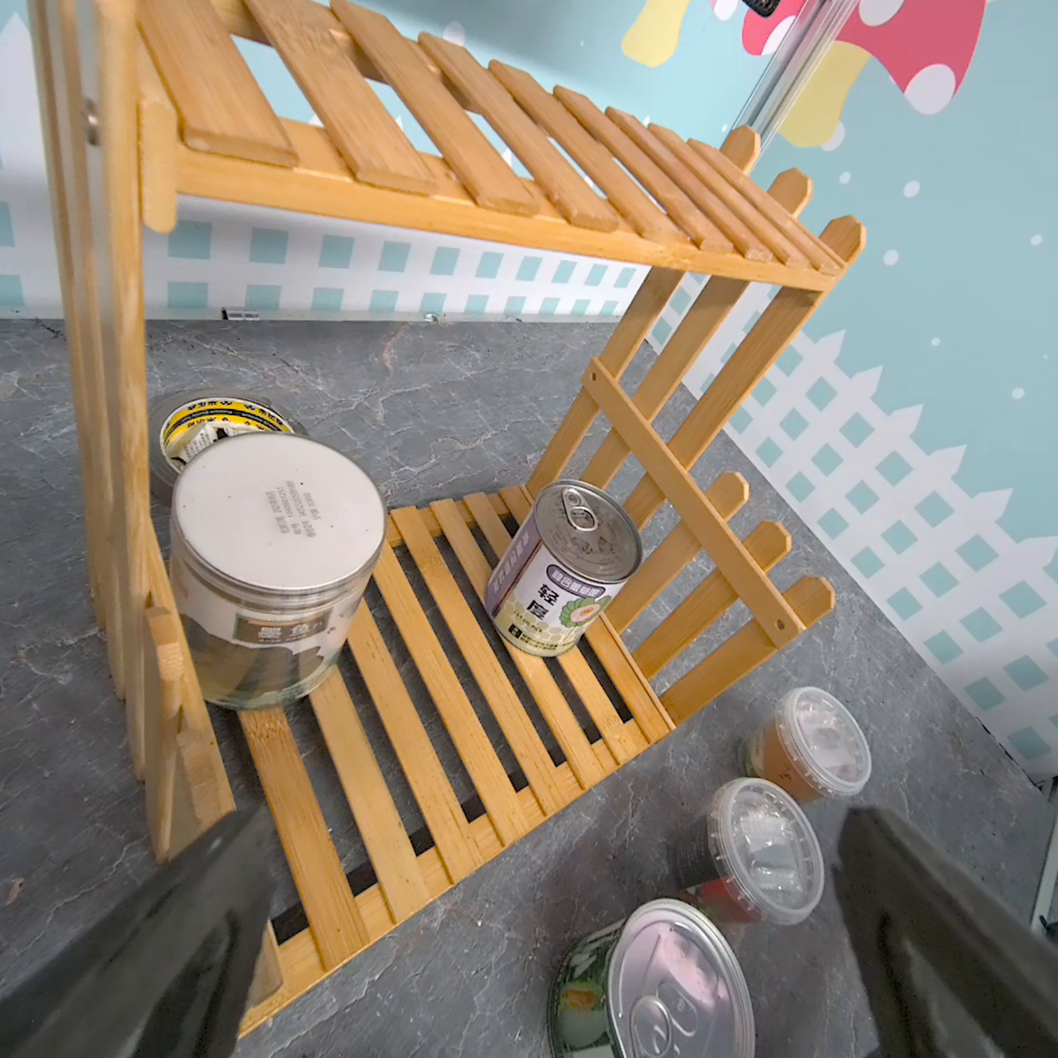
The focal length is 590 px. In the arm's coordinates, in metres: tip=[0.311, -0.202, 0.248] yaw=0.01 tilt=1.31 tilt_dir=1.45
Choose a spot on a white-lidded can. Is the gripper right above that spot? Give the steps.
White-lidded can: at (278, 531)
Going straight down, the gripper lands at: (315, 1050)
Offset right in the image ≈ -0.072 m
Offset up in the image ≈ 0.138 m
Image right, in the arm's axes = (cos(yaw), sin(yaw)) = (cos(0.01), sin(0.01)) = (1.000, 0.010)
Image up, in the arm's axes = (-sin(yaw), cos(yaw)) = (-0.010, 1.000)
Move = offset right · image right + offset up · image up = -0.072 · (1.000, 0.010) + 0.138 · (-0.010, 1.000) = (-0.073, 0.137) m
Target = tip + move = (0.311, -0.202) + (-0.073, 0.137) = (0.238, -0.065) m
Distance to move = √((-0.073)² + 0.137²) = 0.155 m
Lined up (within 0.02 m)? 0.155 ≥ 0.02, so no
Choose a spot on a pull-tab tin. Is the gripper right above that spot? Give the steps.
Pull-tab tin: at (562, 566)
Going straight down, the gripper lands at: (315, 1050)
Offset right in the image ≈ 0.071 m
Offset up in the image ≈ 0.191 m
Image right, in the arm's axes = (cos(yaw), sin(yaw)) = (cos(0.01), sin(0.01)) = (1.000, 0.010)
Image up, in the arm's axes = (-sin(yaw), cos(yaw)) = (-0.010, 1.000)
Move = offset right · image right + offset up · image up = 0.071 · (1.000, 0.010) + 0.191 · (-0.010, 1.000) = (0.069, 0.192) m
Target = tip + move = (0.311, -0.202) + (0.069, 0.192) = (0.380, -0.010) m
Distance to move = √(0.069² + 0.192²) = 0.204 m
Lined up (within 0.02 m)? 0.204 ≥ 0.02, so no
